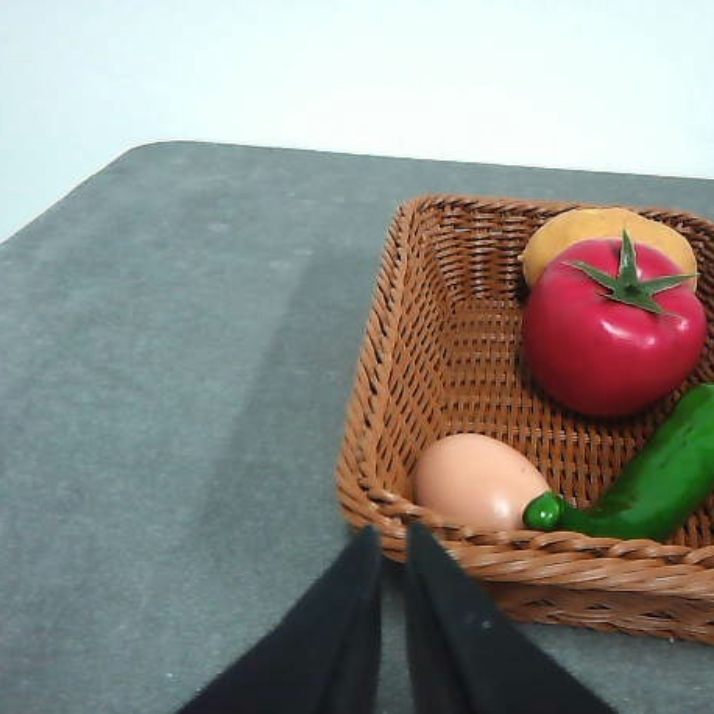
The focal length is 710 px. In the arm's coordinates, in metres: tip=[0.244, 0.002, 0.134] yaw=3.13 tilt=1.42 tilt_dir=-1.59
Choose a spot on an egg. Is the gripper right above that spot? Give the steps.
Egg: pixel (479, 480)
Where the gripper would land: below the picture
Error right in the picture ~ 0.031 m
Error up in the picture ~ 0.103 m
Picture right, in the arm's axes = (cos(yaw), sin(yaw)) = (cos(3.13), sin(3.13)) = (-1.000, 0.012)
Picture up, in the arm's axes = (-sin(yaw), cos(yaw)) = (-0.012, -1.000)
Move = error right * picture right + error up * picture up = 0.031 * (-1.000, 0.012) + 0.103 * (-0.012, -1.000) = (-0.032, -0.103) m
Goal = tip + move = (0.244, 0.002) + (-0.032, -0.103) = (0.212, -0.101) m
Distance to move = sqrt((-0.032)**2 + (-0.103)**2) = 0.108 m
Lined up (within 0.02 m)? 0.108 >= 0.02, so no
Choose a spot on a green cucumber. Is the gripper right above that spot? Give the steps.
Green cucumber: pixel (669, 465)
Where the gripper would land: below the picture
Error right in the picture ~ 0.107 m
Error up in the picture ~ 0.127 m
Picture right, in the arm's axes = (cos(yaw), sin(yaw)) = (cos(3.13), sin(3.13)) = (-1.000, 0.012)
Picture up, in the arm's axes = (-sin(yaw), cos(yaw)) = (-0.012, -1.000)
Move = error right * picture right + error up * picture up = 0.107 * (-1.000, 0.012) + 0.127 * (-0.012, -1.000) = (-0.109, -0.126) m
Goal = tip + move = (0.244, 0.002) + (-0.109, -0.126) = (0.135, -0.124) m
Distance to move = sqrt((-0.109)**2 + (-0.126)**2) = 0.167 m
Lined up (within 0.02 m)? 0.167 >= 0.02, so no
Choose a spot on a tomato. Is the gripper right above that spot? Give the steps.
Tomato: pixel (613, 326)
Where the gripper would land: below the picture
Error right in the picture ~ 0.092 m
Error up in the picture ~ 0.176 m
Picture right, in the arm's axes = (cos(yaw), sin(yaw)) = (cos(3.13), sin(3.13)) = (-1.000, 0.012)
Picture up, in the arm's axes = (-sin(yaw), cos(yaw)) = (-0.012, -1.000)
Move = error right * picture right + error up * picture up = 0.092 * (-1.000, 0.012) + 0.176 * (-0.012, -1.000) = (-0.094, -0.175) m
Goal = tip + move = (0.244, 0.002) + (-0.094, -0.175) = (0.150, -0.173) m
Distance to move = sqrt((-0.094)**2 + (-0.175)**2) = 0.199 m
Lined up (within 0.02 m)? 0.199 >= 0.02, so no
